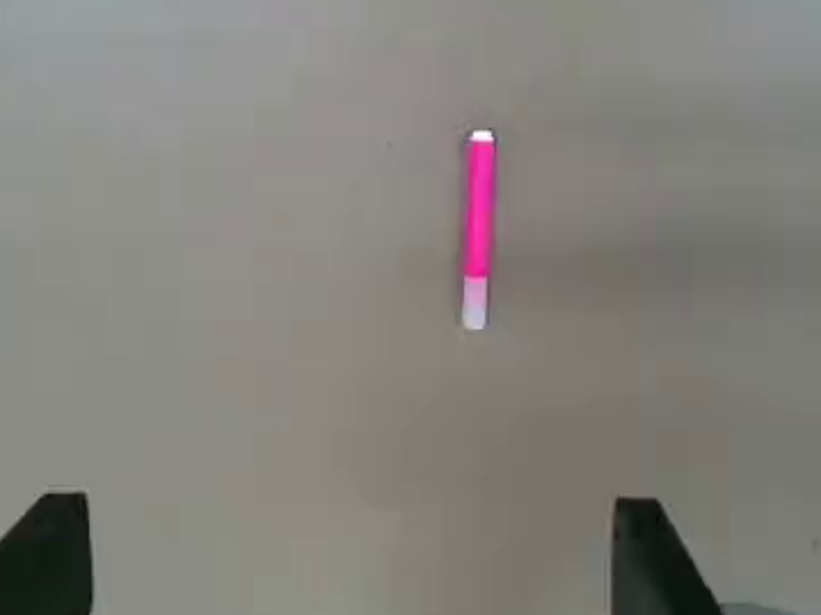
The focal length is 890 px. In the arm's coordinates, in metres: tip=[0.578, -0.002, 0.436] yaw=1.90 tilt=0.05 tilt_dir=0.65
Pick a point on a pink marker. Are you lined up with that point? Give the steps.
Pink marker: at (483, 142)
Spot straight below the gripper: (391, 182)
Gap right in the image ~ 0.059 m
Gap up in the image ~ 0.026 m
Image right, in the arm's axes = (cos(yaw), sin(yaw)) = (cos(1.90), sin(1.90)) = (-0.323, 0.946)
Image up, in the arm's axes = (-sin(yaw), cos(yaw)) = (-0.946, -0.323)
Move = gap right * image right + gap up * image up = 0.059 * (-0.323, 0.946) + 0.026 * (-0.946, -0.323) = (-0.044, 0.047) m
Goal = tip + move = (0.578, -0.002) + (-0.044, 0.047) = (0.534, 0.045) m
Length of the move = sqrt((-0.044)**2 + 0.047**2) = 0.064 m
Lined up (within 0.02 m)? 0.064 >= 0.02, so no
